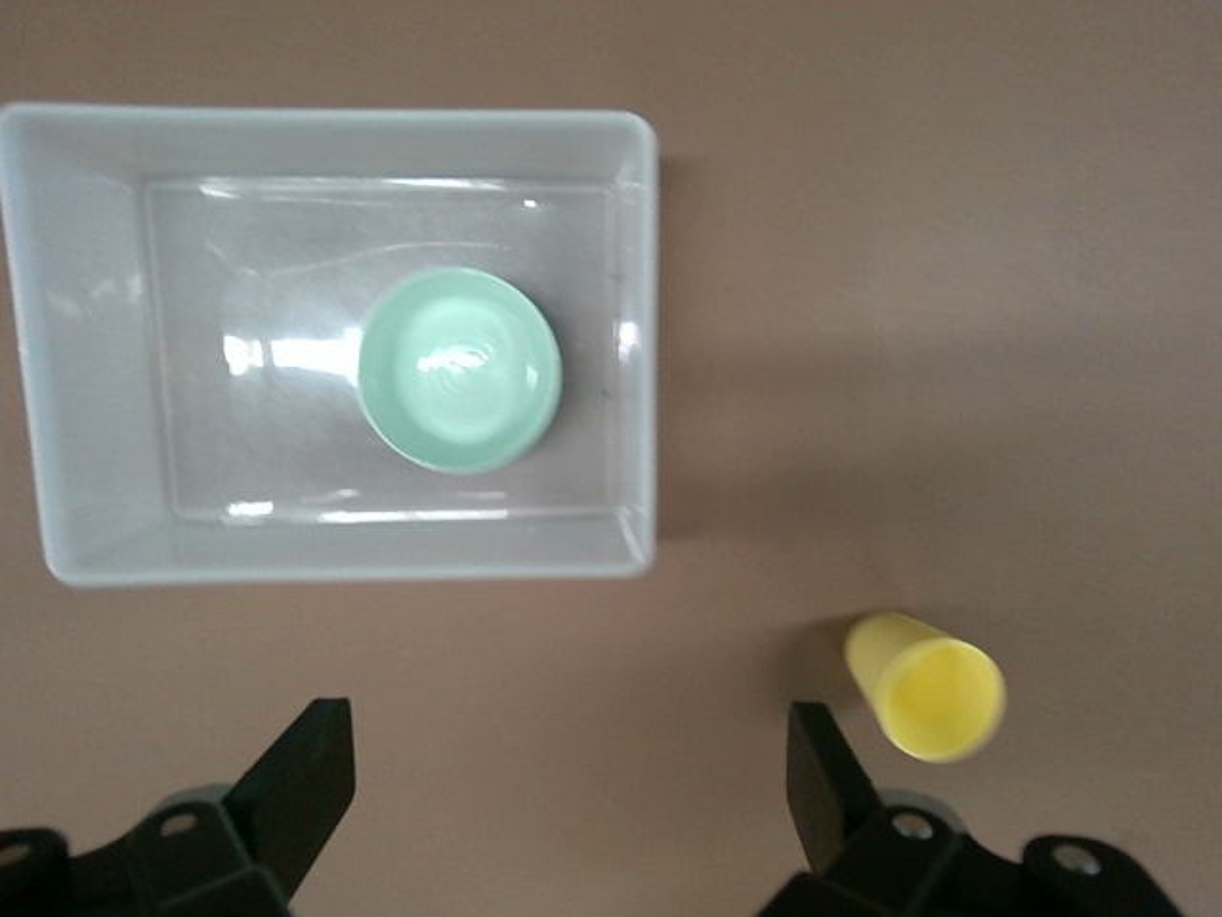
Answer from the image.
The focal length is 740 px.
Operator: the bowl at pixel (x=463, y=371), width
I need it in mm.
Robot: 131 mm, roughly.
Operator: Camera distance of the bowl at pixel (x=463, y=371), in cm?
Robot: 48.2 cm, roughly.
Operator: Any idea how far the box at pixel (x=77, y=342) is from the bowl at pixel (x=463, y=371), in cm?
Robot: Estimated: 21.3 cm.
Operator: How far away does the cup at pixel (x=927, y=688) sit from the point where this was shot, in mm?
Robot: 505 mm from the camera.
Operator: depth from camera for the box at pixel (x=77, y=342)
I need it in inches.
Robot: About 16.0 in from the camera.
